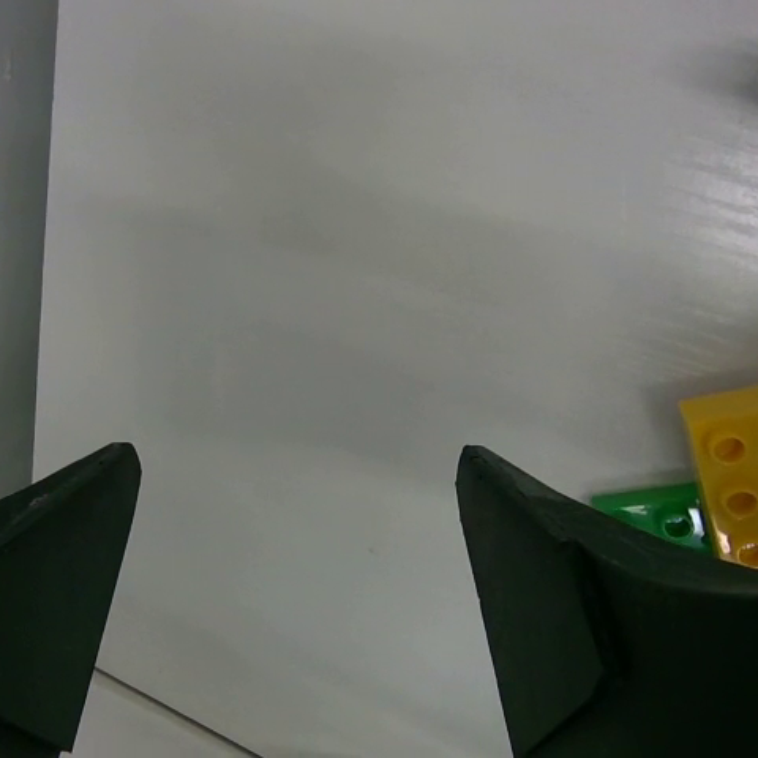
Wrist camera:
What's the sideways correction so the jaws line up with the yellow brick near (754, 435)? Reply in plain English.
Something like 0.122 meters to the right.
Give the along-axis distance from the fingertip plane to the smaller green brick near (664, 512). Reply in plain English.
Still 0.011 meters.
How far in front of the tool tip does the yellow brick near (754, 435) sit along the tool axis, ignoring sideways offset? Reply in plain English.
Around 0.011 meters to go.
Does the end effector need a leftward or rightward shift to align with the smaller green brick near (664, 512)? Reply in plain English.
That's right.
